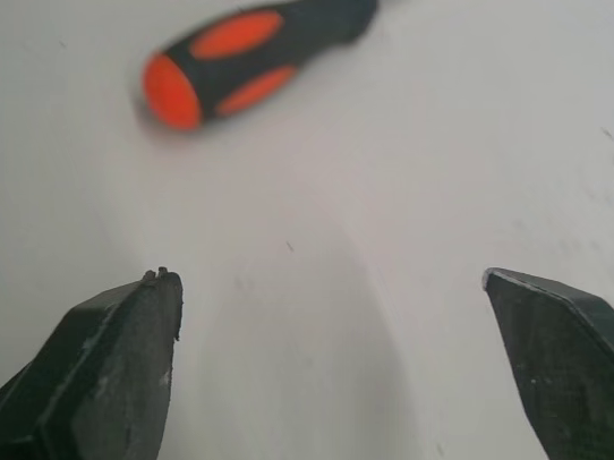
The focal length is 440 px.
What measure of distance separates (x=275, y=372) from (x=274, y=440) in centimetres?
1.7

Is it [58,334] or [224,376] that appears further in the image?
[224,376]

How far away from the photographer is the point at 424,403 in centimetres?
12.3

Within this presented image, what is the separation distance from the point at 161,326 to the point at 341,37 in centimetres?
12.1

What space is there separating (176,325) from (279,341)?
0.034 metres

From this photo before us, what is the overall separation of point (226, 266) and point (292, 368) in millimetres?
34

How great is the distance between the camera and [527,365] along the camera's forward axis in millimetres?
83

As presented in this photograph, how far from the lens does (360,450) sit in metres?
0.115

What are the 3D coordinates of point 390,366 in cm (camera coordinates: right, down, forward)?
(2.4, 3.9, 12.5)

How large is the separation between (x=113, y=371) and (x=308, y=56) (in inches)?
4.76

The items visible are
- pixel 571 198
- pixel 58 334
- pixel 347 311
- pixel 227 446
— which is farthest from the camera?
pixel 571 198

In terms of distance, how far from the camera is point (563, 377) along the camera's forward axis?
0.235 ft

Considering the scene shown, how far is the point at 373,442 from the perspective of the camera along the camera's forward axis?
4.57 inches

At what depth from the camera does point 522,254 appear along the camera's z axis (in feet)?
0.502

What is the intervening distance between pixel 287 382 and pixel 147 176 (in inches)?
2.82

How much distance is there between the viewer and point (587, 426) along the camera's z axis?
0.066 m

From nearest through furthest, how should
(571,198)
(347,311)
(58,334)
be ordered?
(58,334) < (347,311) < (571,198)

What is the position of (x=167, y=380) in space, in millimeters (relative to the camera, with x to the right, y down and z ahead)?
(-27, 29, 87)

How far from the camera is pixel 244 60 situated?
0.132m

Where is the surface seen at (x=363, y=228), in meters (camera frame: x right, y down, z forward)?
(0.018, -0.001, 0.142)

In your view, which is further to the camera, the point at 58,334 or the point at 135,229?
the point at 135,229

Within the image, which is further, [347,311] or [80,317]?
[347,311]

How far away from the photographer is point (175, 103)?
0.414 ft
